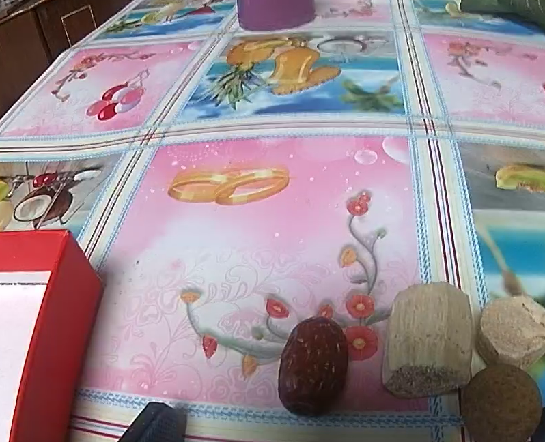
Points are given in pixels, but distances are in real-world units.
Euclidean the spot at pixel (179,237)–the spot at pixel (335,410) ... 9 centimeters
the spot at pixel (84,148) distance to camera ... 23 centimeters
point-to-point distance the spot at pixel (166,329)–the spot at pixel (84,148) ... 15 centimeters
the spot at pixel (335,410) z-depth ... 11 centimeters
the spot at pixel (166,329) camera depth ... 14 centimeters
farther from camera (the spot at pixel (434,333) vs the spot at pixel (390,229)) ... the spot at pixel (390,229)
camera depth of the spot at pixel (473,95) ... 21 centimeters
